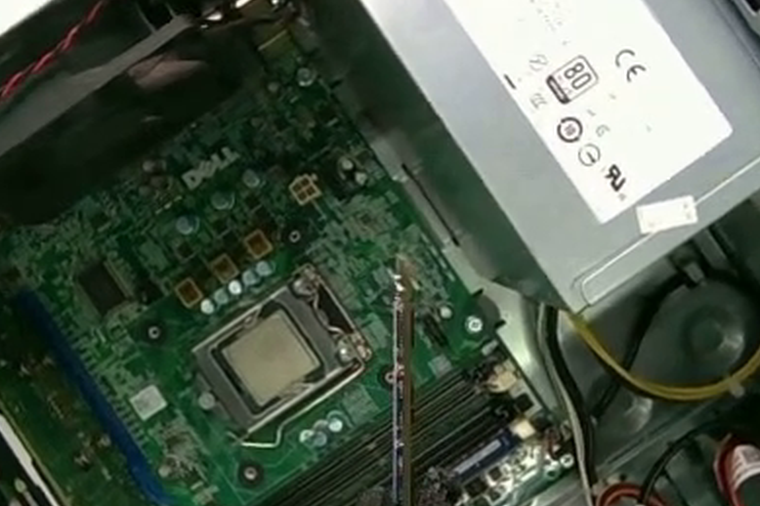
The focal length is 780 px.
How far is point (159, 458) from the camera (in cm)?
34.1
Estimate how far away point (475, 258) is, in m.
0.33
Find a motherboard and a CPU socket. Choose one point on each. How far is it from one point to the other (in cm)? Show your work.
Motherboard: pixel (137, 385), depth ≈ 34.2 cm
CPU socket: pixel (290, 346), depth ≈ 33.6 cm
Difference across the image ≈ 7.1 cm
Depth difference = 34.2 − 33.6 = 0.6 cm
Distance = √(difference across the image² + depth difference²) = √(7.1² + 0.6²) = 7.1 cm
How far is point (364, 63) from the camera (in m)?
0.27
